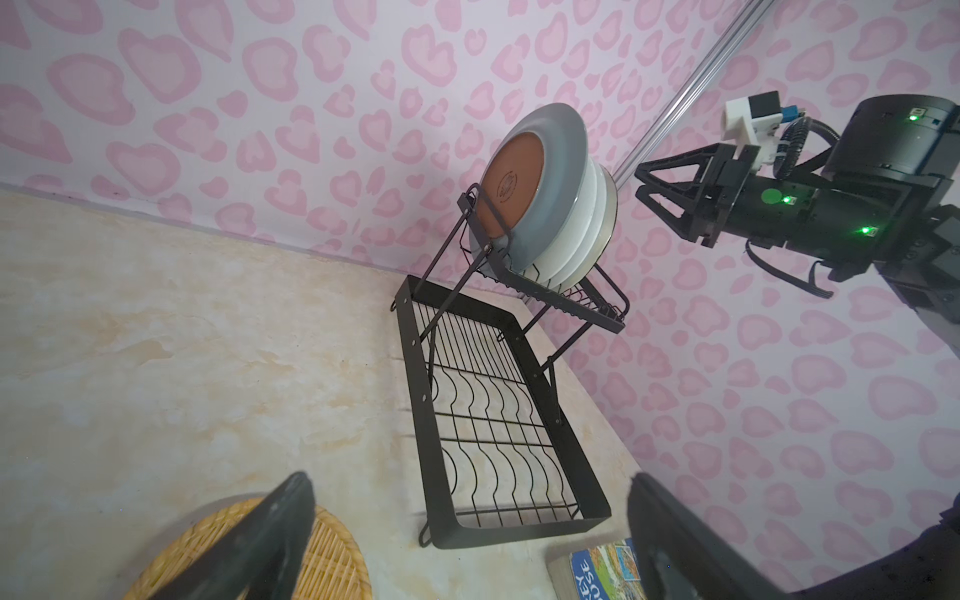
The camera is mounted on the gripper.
Prompt: How far ahead of the fingertips, in the direction they point, is the white plate seen at <551, 261>? A rough figure will do.
Response: Still 331 millimeters.

Prompt: Which way to the white plate seen at <551, 261> from the tool tip, left or right?
Response: The answer is right.

Prompt: The grey plate seen at <555, 121> — depth? A rough figure will do.
Response: I'd say 405 millimeters.

